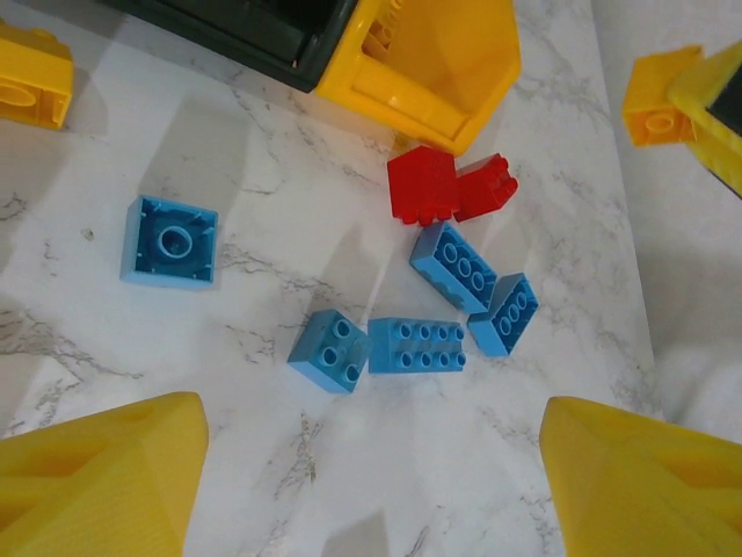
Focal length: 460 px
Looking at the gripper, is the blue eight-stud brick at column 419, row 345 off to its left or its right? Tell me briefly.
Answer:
Right, judging by the image.
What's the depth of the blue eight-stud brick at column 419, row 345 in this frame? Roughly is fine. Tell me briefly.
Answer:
Roughly 27 cm from the viewpoint.
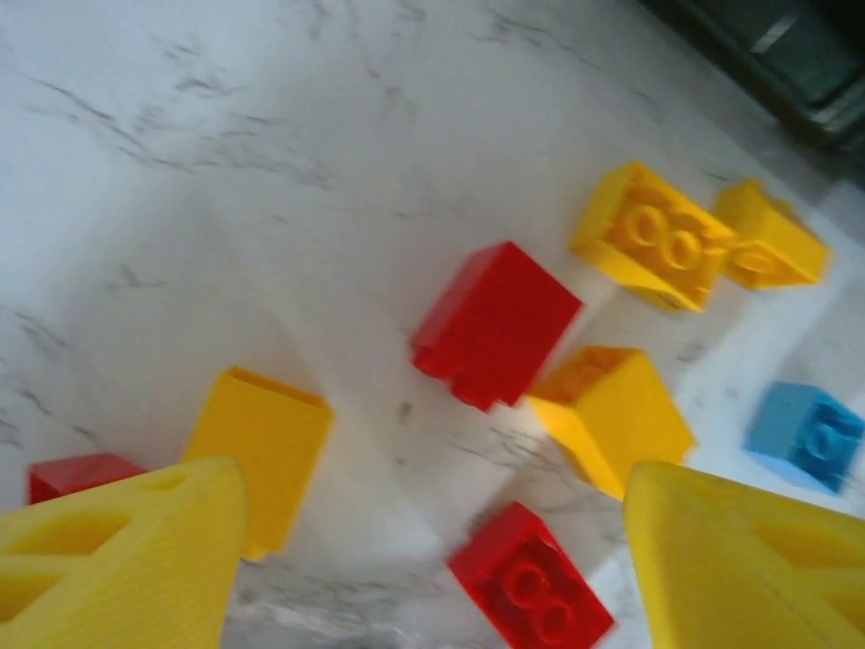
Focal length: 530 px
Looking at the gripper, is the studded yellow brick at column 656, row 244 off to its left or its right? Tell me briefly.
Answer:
Right, judging by the image.
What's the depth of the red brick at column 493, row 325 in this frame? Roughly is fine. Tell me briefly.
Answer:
Roughly 15 cm from the viewpoint.
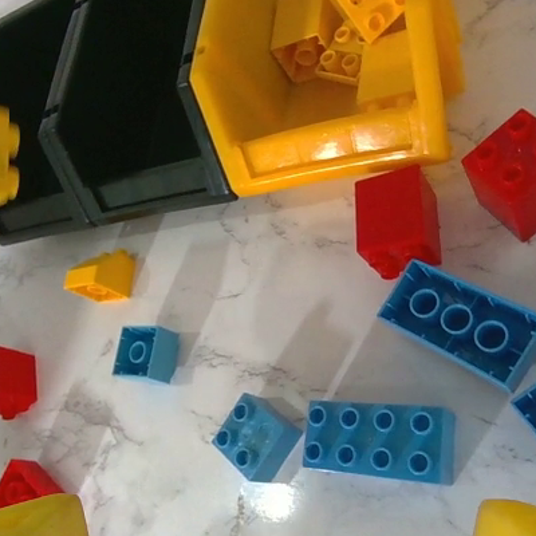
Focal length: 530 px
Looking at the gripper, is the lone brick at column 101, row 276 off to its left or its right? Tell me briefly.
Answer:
Left, judging by the image.
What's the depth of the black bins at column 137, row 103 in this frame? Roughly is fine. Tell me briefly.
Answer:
Roughly 38 cm from the viewpoint.
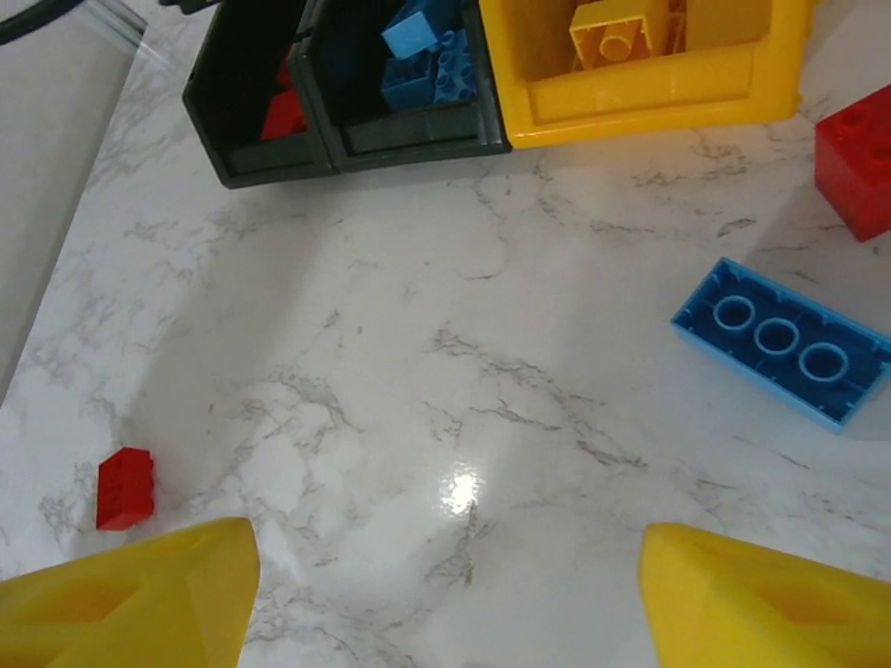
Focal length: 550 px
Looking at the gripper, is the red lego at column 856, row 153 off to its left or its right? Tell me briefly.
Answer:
Right, judging by the image.
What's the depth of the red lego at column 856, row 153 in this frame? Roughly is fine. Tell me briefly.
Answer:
Roughly 17 cm from the viewpoint.
